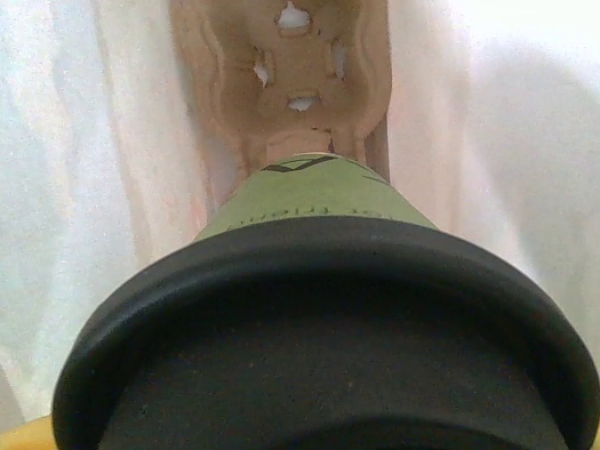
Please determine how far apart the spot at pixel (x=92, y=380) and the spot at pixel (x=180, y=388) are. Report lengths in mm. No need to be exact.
18mm.
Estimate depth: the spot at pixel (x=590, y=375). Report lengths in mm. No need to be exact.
60mm.
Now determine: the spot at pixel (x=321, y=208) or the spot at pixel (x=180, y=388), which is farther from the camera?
The spot at pixel (x=321, y=208).
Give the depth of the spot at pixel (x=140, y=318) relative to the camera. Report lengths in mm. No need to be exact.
57mm.
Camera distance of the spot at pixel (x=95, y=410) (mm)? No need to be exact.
65mm.
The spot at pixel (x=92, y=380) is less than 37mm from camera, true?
No.
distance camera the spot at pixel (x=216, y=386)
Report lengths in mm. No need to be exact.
49mm.
